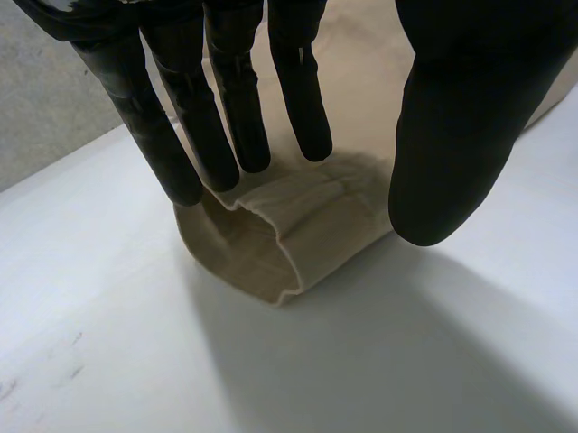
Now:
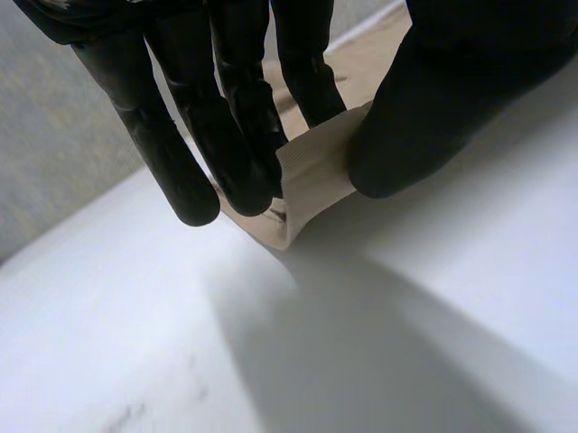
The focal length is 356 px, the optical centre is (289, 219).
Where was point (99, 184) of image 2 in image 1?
[54, 148]
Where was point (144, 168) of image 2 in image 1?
[105, 135]
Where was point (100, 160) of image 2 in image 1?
[56, 122]
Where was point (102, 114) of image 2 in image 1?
[59, 72]
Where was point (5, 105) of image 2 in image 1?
out of view
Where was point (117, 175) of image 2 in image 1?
[75, 140]
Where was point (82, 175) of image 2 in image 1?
[35, 137]
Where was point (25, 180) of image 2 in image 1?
out of view
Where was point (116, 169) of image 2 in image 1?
[74, 133]
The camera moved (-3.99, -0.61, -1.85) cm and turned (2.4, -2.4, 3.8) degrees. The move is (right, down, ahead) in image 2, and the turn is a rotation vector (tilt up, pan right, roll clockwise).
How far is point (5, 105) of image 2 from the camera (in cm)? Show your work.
In image 1: out of view, so can't triangulate
Estimated depth ≈ 57.1 cm
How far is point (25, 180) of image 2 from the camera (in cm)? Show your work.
In image 1: out of view, so can't triangulate
Estimated depth ≈ 61.6 cm
